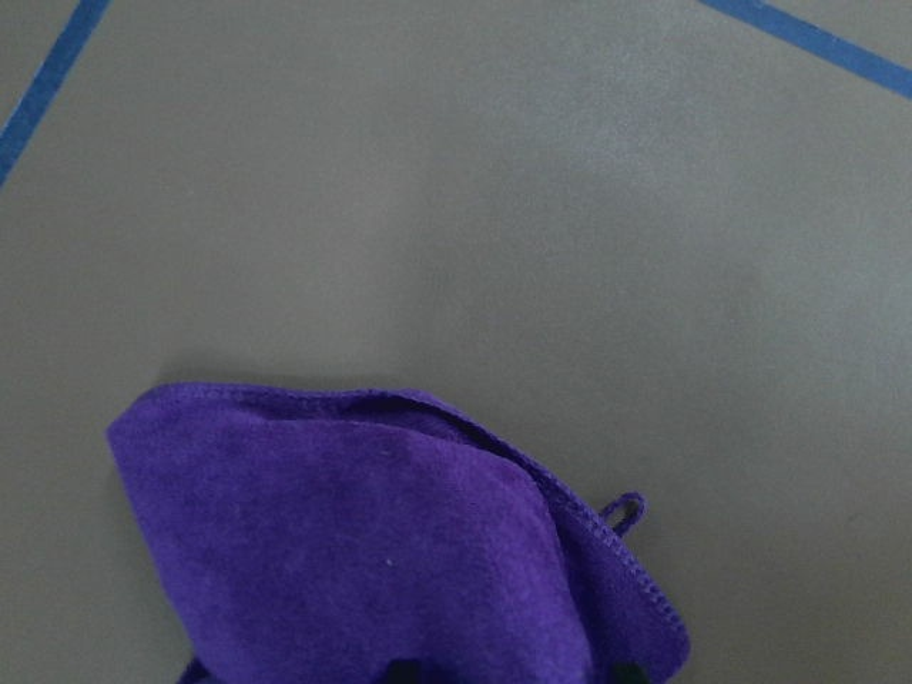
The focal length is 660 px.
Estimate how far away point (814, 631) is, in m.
0.22
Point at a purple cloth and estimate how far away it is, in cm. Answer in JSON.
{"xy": [346, 537], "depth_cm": 17.4}
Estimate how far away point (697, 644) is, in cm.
21.8
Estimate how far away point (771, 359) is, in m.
0.23
